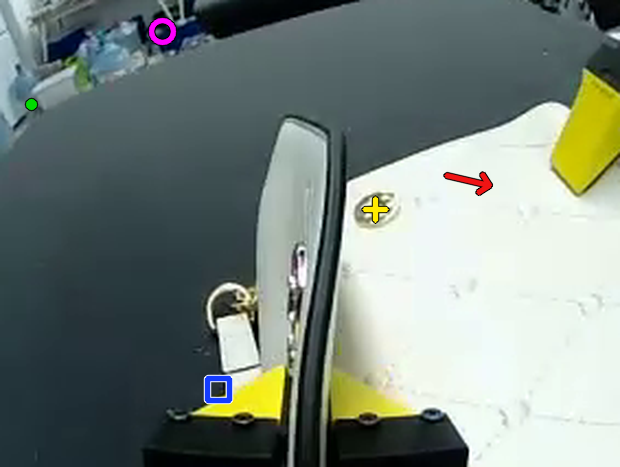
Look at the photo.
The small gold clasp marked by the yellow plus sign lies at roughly 183 millimeters from the camera.
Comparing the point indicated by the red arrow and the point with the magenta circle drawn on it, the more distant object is the point with the magenta circle drawn on it.
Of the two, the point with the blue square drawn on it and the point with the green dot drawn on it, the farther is the point with the green dot drawn on it.
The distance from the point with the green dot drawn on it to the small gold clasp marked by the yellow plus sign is 4478 millimeters.
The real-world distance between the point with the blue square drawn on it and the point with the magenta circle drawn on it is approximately 4274 millimeters.
